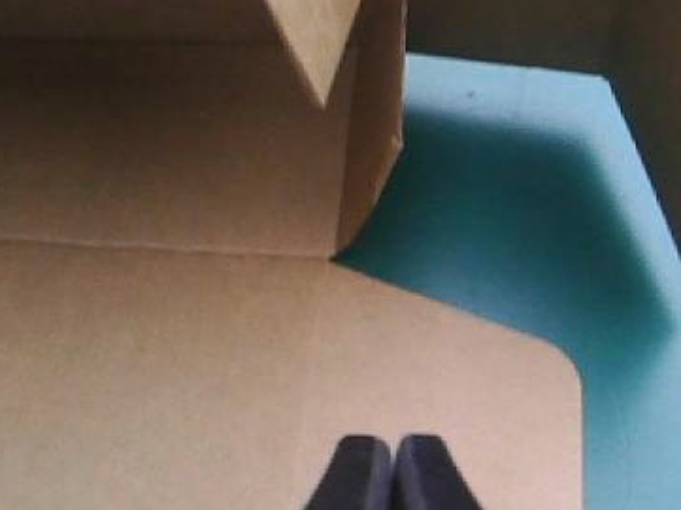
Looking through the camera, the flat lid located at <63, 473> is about 32 centimetres away.
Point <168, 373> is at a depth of 33 centimetres.
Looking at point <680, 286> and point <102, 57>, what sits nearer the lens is point <680, 286>.
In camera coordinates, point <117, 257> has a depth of 36 centimetres.
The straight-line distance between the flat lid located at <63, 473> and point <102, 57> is 18 centimetres.
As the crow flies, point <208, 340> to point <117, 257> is 5 centimetres.
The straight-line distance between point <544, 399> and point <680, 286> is 7 centimetres.
